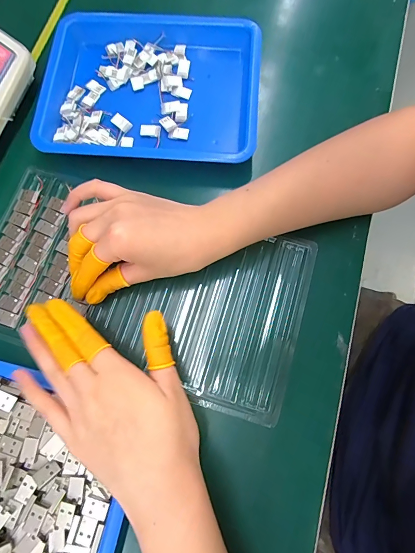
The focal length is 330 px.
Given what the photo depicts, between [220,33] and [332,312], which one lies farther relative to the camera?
[220,33]

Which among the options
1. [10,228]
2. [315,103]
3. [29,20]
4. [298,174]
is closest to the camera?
[298,174]

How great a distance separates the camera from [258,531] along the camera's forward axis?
9.99 inches

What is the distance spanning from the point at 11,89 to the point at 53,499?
1.206ft

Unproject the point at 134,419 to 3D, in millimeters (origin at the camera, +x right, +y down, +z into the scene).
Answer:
(-47, 93, 215)

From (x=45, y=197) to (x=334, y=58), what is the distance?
0.34 meters

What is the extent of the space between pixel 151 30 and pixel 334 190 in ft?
0.88

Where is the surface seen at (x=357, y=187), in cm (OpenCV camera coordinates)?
(12.7, -7.5, 28.0)

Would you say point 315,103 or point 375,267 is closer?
point 315,103

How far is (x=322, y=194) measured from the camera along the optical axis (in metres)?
0.27

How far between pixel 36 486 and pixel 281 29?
501mm

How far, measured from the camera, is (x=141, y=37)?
0.36m

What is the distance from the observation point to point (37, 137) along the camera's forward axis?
1.033ft

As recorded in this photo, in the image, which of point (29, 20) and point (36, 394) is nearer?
point (36, 394)

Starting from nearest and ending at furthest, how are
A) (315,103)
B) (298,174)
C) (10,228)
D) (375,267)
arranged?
1. (298,174)
2. (10,228)
3. (315,103)
4. (375,267)

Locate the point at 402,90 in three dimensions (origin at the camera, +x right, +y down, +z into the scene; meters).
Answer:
(0.747, -0.711, 1.268)

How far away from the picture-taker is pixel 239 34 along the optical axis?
350 mm

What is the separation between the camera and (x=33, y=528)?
235 mm

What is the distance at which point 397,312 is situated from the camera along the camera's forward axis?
477mm

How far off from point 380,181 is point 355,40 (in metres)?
0.20

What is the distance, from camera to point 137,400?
0.22 meters

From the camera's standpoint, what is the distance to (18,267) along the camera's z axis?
30.2 cm

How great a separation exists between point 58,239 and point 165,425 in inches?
7.69
